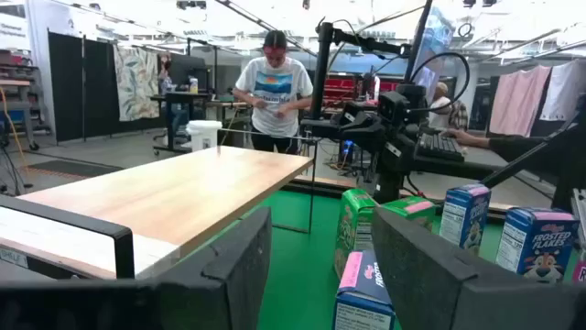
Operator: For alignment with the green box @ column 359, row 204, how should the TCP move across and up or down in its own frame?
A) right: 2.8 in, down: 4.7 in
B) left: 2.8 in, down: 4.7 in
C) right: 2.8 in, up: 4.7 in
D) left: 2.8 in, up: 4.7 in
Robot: A) right: 2.8 in, down: 4.7 in
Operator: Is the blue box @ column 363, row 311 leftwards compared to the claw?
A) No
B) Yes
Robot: A) No
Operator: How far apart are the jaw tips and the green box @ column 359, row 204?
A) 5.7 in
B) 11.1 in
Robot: B) 11.1 in
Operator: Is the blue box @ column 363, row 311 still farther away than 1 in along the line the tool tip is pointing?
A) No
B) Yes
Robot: B) Yes
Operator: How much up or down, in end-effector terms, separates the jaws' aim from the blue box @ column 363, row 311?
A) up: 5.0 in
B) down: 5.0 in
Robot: B) down: 5.0 in
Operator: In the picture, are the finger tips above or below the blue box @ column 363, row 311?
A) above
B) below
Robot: A) above
